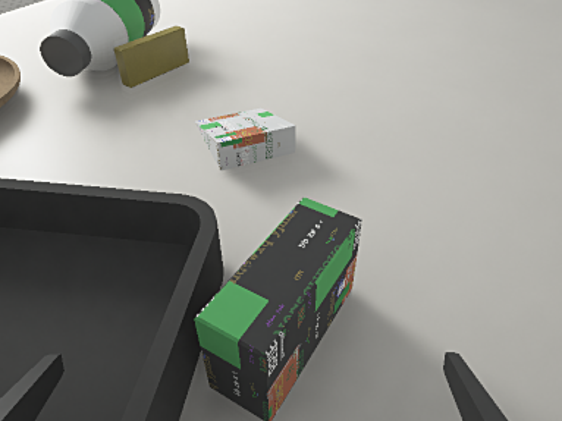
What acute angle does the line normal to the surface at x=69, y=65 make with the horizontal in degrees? 0
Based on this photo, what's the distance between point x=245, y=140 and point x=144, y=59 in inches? 5
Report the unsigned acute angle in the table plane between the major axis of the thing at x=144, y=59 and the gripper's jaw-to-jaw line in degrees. 54
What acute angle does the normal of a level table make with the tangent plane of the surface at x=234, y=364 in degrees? 0
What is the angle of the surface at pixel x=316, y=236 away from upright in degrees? 90
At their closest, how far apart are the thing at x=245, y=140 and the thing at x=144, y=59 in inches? 3
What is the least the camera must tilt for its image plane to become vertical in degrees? 42
